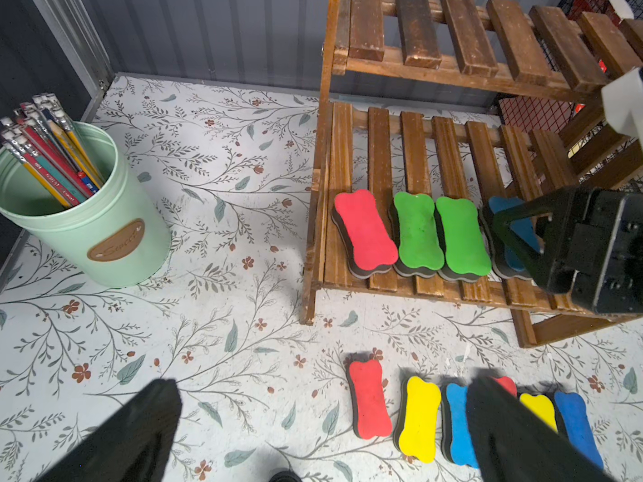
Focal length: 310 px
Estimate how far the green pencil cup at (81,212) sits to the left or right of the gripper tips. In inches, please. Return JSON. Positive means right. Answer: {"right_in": -8.0}
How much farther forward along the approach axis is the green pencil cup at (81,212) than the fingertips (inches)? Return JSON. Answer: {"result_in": 6.8}
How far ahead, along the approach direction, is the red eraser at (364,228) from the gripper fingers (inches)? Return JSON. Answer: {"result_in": 6.5}
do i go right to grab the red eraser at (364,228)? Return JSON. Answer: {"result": true}
